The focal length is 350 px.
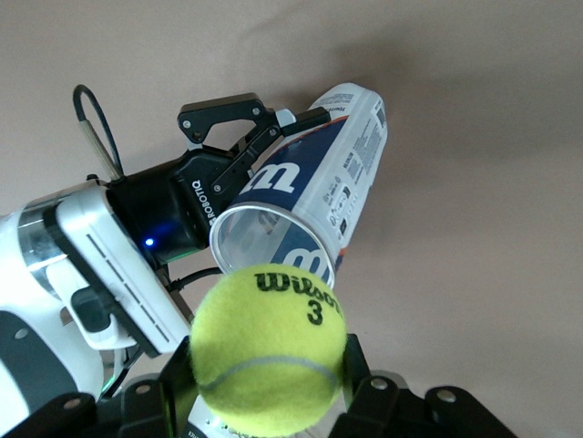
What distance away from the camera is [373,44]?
299 mm

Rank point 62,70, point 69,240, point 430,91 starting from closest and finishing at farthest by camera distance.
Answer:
point 69,240
point 430,91
point 62,70

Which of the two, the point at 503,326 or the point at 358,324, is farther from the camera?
the point at 358,324

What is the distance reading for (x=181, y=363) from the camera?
130mm

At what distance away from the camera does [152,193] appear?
241mm

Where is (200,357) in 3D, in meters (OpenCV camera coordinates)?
(-0.034, 0.050, 0.128)

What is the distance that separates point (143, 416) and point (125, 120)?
45.9 cm

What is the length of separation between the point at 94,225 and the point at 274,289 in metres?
0.10

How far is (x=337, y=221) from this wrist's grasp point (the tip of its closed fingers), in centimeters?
7.1

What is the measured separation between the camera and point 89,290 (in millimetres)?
223

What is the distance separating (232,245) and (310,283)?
0.07 m

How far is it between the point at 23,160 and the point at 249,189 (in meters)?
0.65

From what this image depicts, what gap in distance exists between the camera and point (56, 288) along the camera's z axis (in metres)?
0.23

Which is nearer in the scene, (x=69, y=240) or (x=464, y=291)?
(x=69, y=240)

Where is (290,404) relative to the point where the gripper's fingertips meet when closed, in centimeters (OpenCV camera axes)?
(1.0, 0.5, -4.0)

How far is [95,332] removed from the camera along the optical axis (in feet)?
0.73

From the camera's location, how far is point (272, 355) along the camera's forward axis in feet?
0.40

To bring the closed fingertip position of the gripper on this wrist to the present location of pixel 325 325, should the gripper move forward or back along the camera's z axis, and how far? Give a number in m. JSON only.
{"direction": "back", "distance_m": 0.029}

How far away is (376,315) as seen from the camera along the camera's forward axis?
1.577 feet

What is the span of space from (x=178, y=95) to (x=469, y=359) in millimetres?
492

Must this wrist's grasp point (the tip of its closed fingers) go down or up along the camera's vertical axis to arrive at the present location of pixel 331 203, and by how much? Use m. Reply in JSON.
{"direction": "up", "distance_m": 0.069}

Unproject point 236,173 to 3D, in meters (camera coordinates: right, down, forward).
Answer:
(-0.040, -0.033, 0.249)

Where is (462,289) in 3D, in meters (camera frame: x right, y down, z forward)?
(0.194, 0.080, 0.403)

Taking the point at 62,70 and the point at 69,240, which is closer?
the point at 69,240

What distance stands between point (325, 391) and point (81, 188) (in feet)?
0.52

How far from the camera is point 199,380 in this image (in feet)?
0.42

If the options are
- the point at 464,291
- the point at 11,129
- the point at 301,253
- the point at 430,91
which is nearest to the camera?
the point at 301,253
